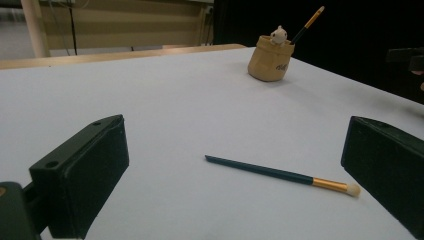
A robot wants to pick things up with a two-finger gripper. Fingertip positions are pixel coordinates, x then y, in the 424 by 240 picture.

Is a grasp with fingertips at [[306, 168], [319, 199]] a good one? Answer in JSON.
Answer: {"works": true}

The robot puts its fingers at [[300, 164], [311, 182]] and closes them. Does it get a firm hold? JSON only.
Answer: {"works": false, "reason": "finger_hits_object"}

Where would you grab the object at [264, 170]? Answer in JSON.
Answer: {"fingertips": [[292, 162], [302, 199]]}

